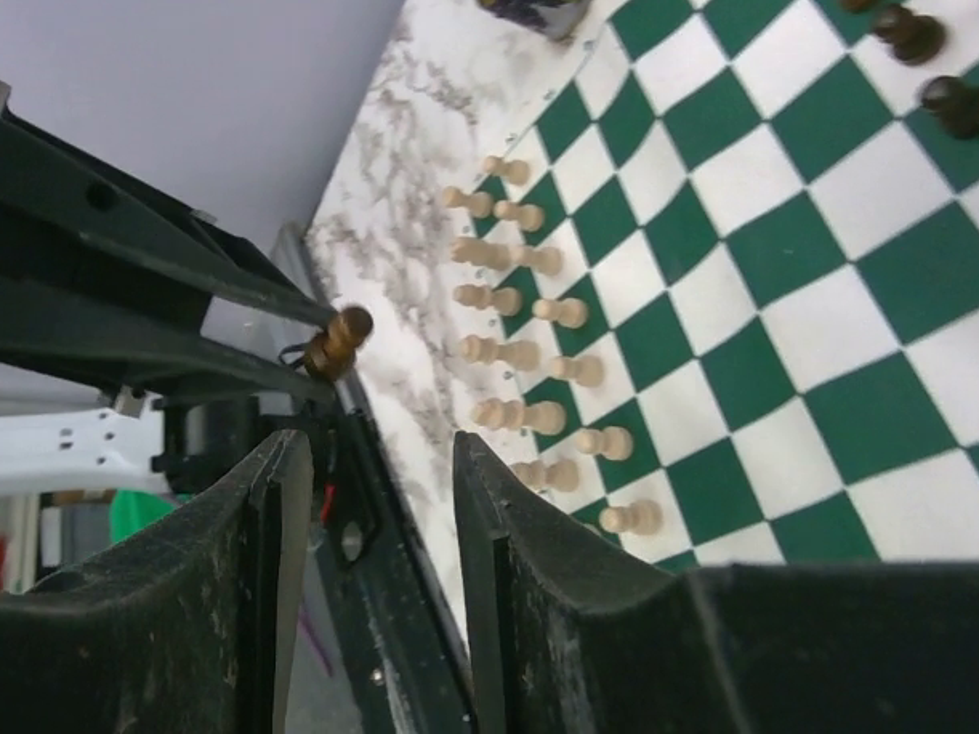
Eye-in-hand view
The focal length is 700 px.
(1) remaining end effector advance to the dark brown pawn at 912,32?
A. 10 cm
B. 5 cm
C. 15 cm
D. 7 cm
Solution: C
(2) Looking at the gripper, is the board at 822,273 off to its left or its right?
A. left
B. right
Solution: B
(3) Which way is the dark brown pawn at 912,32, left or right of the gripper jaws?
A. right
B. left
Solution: A
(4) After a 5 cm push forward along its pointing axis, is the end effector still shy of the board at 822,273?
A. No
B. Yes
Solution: B
